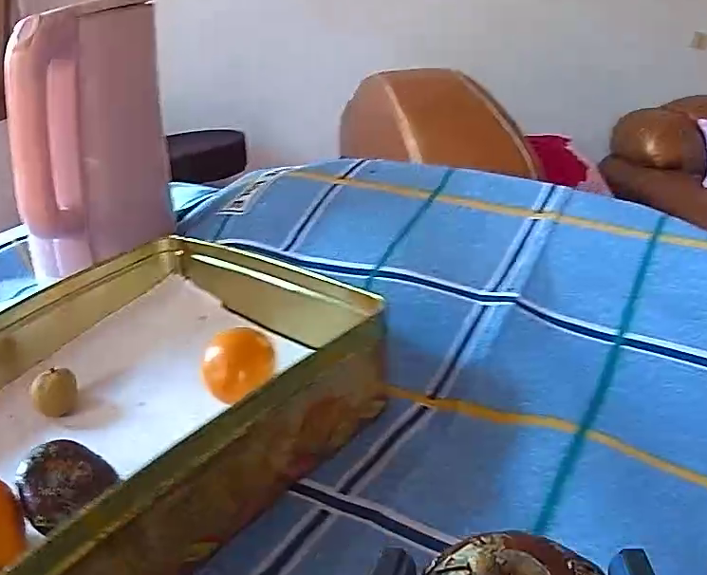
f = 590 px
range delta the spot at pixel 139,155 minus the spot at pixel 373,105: -106.6 cm
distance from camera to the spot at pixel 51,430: 26.8 cm
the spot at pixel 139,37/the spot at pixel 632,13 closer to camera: The spot at pixel 139,37
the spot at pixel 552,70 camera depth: 236.4 cm
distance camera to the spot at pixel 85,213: 41.9 cm
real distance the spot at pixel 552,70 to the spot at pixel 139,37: 233.1 cm
